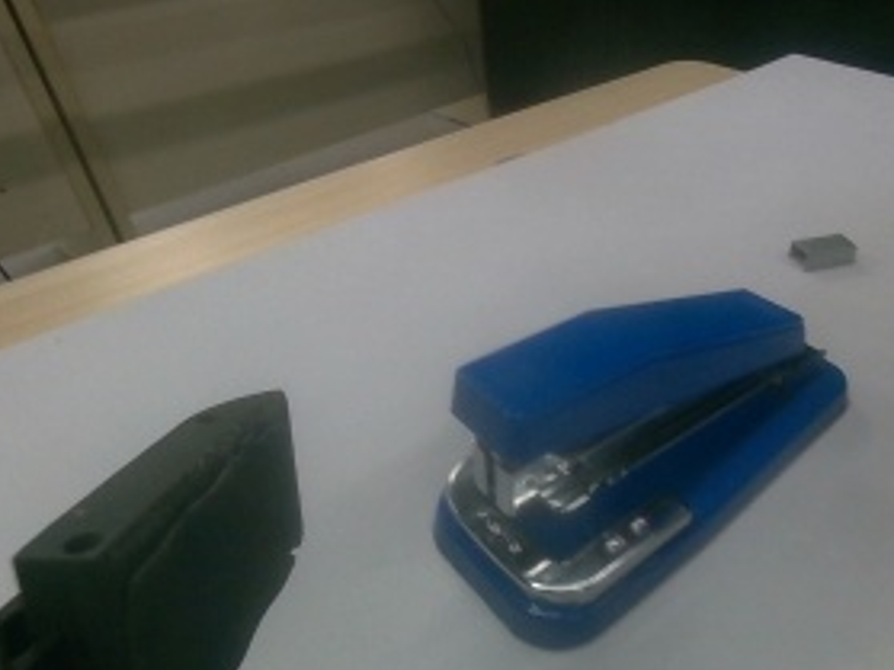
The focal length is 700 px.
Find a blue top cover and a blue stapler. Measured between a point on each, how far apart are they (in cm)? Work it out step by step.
Blue top cover: at (616, 367), depth ≈ 15.7 cm
Blue stapler: at (639, 415), depth ≈ 16.6 cm
Gap in the image plane ≈ 1.3 cm
Depth gap = 16.6 - 15.7 = 0.9 cm
Distance = sqrt(gap in the image plane^2 + depth gap^2) = sqrt(1.3^2 + 0.9^2) = 1.6 cm
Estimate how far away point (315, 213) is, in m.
0.387
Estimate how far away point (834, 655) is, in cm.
16.3
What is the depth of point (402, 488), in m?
0.205
